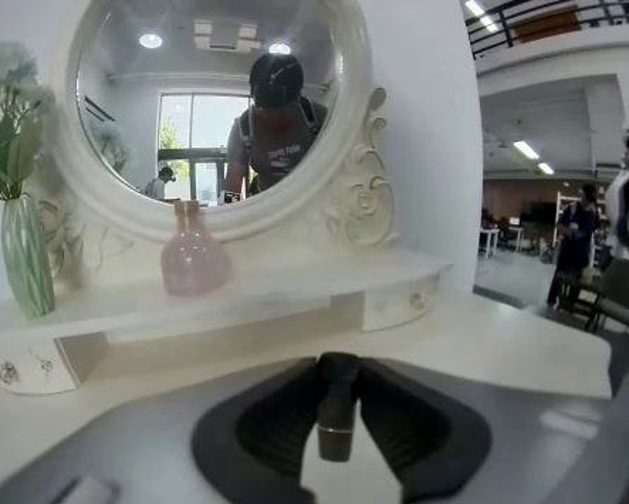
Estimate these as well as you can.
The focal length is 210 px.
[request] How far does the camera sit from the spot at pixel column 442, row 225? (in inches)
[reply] 22.9 inches from the camera.
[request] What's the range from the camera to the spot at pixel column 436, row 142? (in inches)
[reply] Somewhere near 20.1 inches.
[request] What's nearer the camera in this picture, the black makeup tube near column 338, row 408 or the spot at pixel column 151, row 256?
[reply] Pretty sure it's the black makeup tube near column 338, row 408.
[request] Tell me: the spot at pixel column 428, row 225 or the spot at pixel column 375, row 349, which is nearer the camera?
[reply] The spot at pixel column 375, row 349 is closer.
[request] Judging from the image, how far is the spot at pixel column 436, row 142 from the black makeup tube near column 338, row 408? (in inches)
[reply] roughly 26.0 inches
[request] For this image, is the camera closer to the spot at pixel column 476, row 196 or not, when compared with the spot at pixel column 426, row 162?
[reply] No.
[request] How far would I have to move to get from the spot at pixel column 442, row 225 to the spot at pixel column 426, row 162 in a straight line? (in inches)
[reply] approx 7.9 inches
